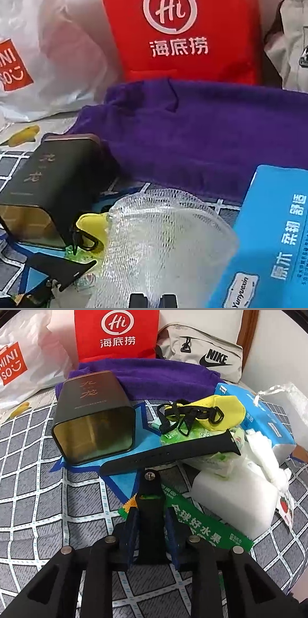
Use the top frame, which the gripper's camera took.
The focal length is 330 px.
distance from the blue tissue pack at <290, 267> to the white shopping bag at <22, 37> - 0.49 metres
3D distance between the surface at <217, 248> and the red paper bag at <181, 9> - 0.41 metres
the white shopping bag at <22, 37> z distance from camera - 0.48 metres
